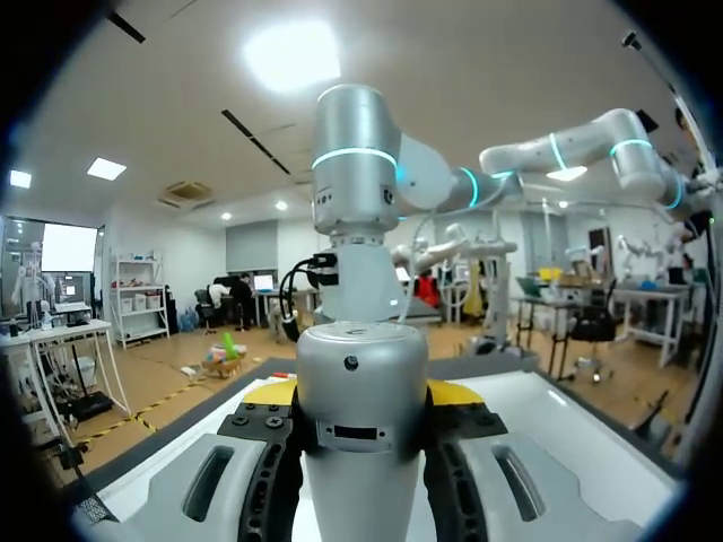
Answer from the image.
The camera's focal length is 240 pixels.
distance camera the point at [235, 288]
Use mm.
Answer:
The point at [235, 288] sits about 4461 mm away.
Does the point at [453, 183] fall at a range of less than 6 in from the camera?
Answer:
nope
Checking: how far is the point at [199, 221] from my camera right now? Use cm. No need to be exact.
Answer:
The camera is 421 cm from the point at [199, 221].
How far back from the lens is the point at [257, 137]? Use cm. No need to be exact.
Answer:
The camera is 218 cm from the point at [257, 137].
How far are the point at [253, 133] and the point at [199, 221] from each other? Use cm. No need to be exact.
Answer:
323 cm
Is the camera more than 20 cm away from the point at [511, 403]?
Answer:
yep
